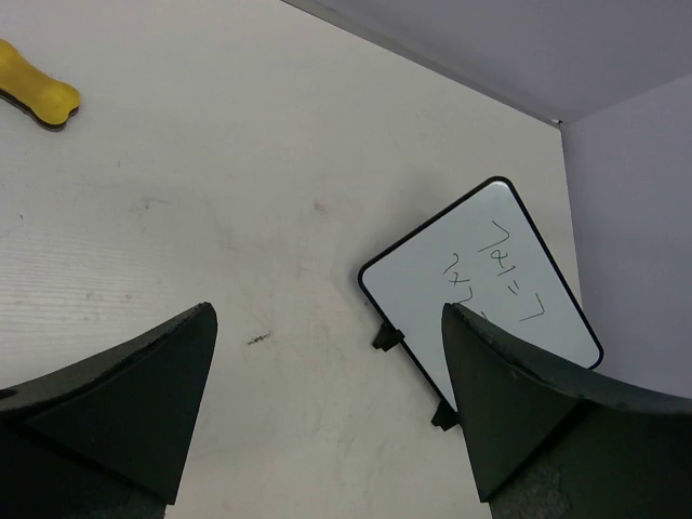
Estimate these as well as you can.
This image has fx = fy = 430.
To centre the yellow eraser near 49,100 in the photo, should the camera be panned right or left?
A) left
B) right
A

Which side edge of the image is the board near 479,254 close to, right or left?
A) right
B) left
A

